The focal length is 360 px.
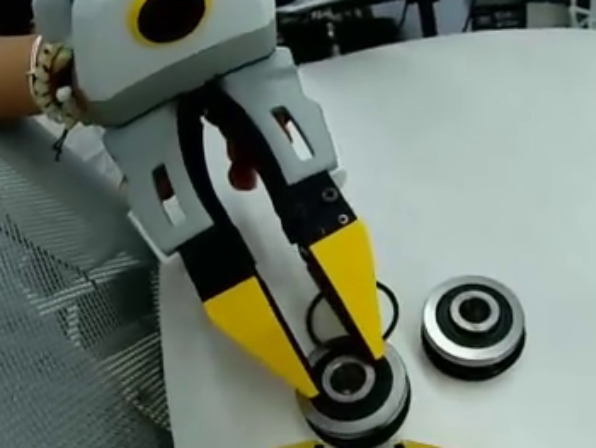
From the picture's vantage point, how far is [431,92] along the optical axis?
35.0cm

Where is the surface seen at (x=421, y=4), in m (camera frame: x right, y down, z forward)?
(0.241, -0.488, 0.645)

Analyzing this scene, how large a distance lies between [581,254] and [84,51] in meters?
0.233

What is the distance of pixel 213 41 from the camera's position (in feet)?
0.333

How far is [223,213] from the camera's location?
13.5cm

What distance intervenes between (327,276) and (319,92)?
1.144 feet

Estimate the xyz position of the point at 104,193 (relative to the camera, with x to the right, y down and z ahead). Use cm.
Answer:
(-15.9, -2.9, 26.4)

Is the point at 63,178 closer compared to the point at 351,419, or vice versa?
the point at 351,419

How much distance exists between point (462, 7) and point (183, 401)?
2.054m

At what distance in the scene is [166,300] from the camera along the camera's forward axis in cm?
20.8

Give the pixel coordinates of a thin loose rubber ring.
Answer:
(395, 310)

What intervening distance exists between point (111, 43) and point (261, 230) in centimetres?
16.1

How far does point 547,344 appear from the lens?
4.71 inches

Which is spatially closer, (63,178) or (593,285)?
(593,285)

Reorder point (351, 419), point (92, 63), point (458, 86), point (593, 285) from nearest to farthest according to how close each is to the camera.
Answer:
1. point (92, 63)
2. point (351, 419)
3. point (593, 285)
4. point (458, 86)

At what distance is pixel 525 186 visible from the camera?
201 mm

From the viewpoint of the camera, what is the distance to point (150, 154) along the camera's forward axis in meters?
0.123

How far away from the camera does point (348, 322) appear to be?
12.7 centimetres
